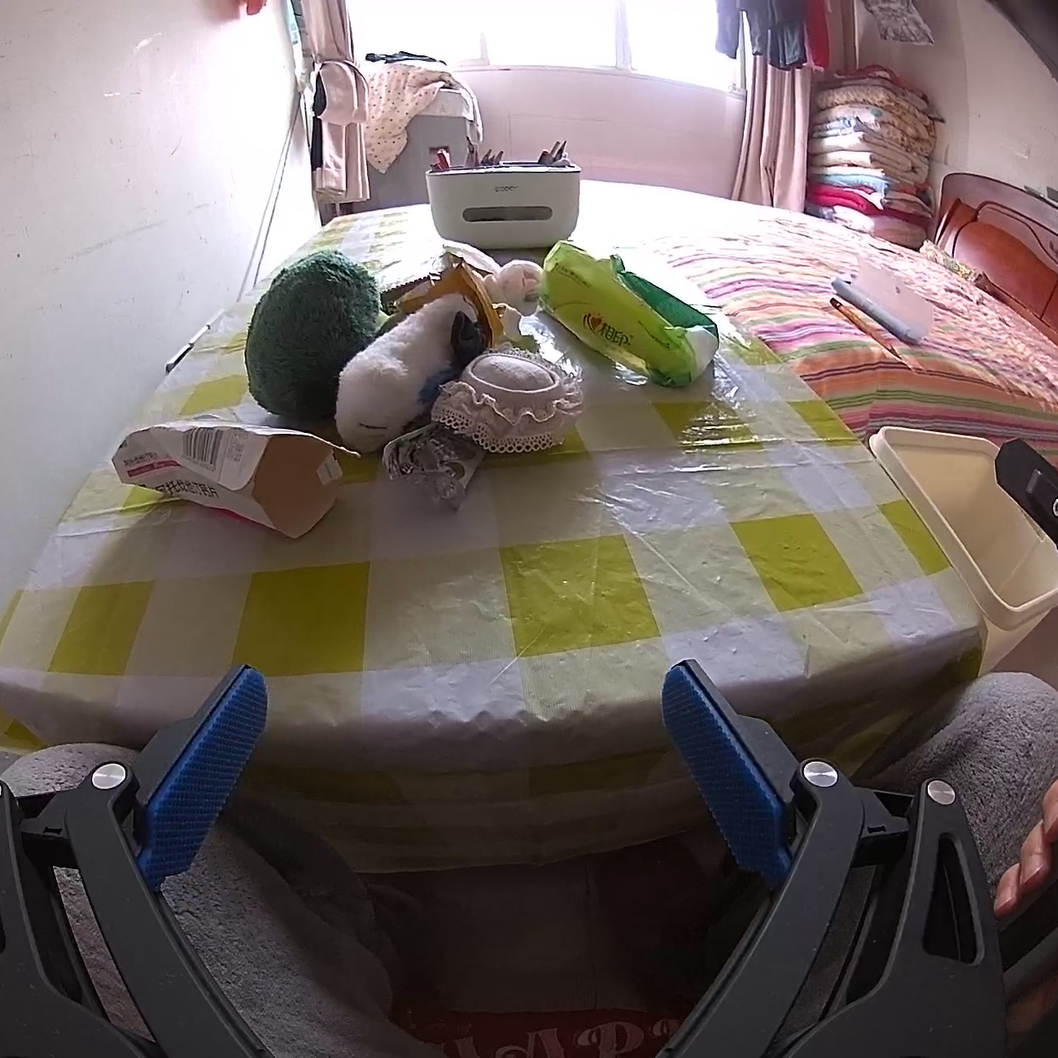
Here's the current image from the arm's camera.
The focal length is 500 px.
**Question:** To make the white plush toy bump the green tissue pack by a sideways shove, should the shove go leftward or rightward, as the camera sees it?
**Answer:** rightward

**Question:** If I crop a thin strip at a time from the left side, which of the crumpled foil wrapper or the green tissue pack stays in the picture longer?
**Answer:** the green tissue pack

